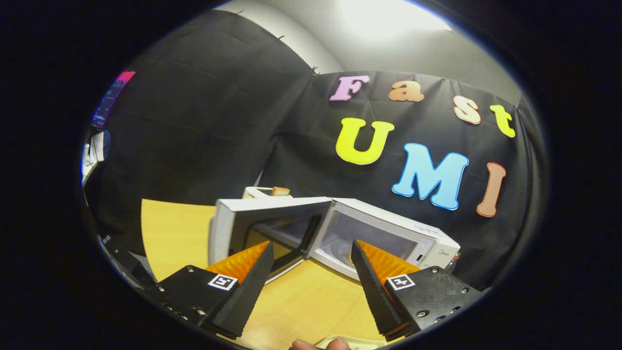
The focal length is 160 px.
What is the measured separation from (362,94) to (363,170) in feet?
1.92

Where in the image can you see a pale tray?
(357, 343)

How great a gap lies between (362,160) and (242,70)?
3.144 ft

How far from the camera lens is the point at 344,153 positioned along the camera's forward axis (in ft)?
2.57

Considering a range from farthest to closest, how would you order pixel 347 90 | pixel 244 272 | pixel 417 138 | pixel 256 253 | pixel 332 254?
1. pixel 347 90
2. pixel 417 138
3. pixel 332 254
4. pixel 256 253
5. pixel 244 272

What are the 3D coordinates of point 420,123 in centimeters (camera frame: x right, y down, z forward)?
(51.3, -32.7, 61.0)

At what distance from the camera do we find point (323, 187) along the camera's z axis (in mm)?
820

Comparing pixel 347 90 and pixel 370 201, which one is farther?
pixel 347 90

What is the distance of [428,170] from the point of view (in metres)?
0.55

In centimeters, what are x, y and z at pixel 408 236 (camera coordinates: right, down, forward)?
(20.9, 14.3, 29.2)

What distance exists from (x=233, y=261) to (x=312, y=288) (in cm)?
34.5

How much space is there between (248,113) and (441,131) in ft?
3.49

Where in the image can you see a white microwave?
(388, 233)

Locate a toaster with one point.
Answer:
(262,192)

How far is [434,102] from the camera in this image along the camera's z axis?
1.878ft

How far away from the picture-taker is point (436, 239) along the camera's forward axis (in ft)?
0.81

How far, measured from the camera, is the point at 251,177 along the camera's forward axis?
3.203 ft

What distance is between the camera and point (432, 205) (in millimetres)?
519

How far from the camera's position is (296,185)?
0.91m

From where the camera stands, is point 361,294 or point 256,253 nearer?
point 256,253
